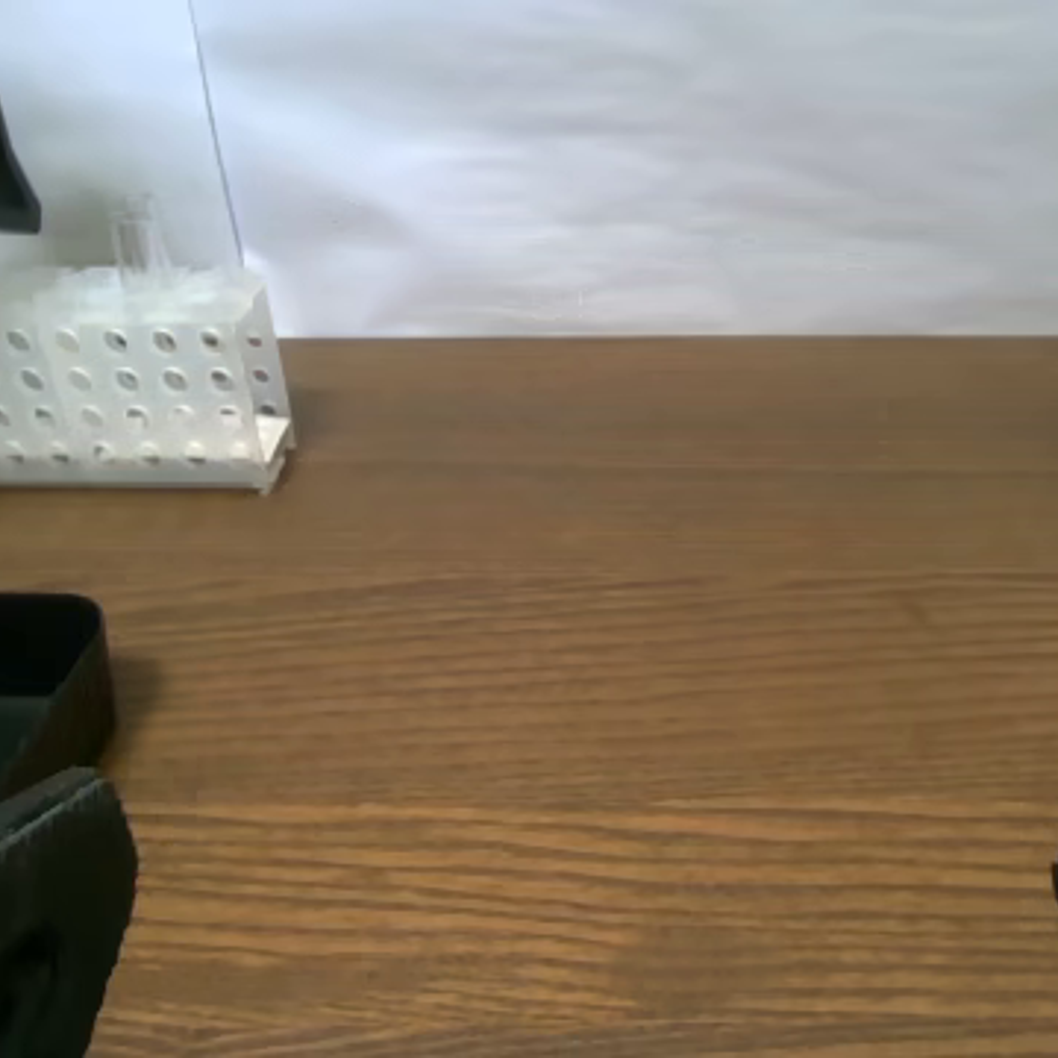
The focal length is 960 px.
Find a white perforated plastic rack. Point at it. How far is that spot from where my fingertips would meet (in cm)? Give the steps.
Where the fingertips would meet: pixel (601, 824), depth ≈ 9.8 cm
White perforated plastic rack: pixel (57, 377), depth ≈ 43.3 cm
Ahead = object depth - fingertip depth = 43.3 - 9.8 = 33.5 cm
Right of the fingertips ≈ -24.5 cm
Down from the fingertips ≈ -10.3 cm
Total distance = sqrt(ahead^2 + right^2 + down^2) = sqrt(33.5^2 + (-24.5)^2 + (-10.3)^2) = 42.8 cm
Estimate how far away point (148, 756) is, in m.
0.326
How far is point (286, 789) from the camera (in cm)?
31.6
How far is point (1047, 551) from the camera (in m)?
0.429
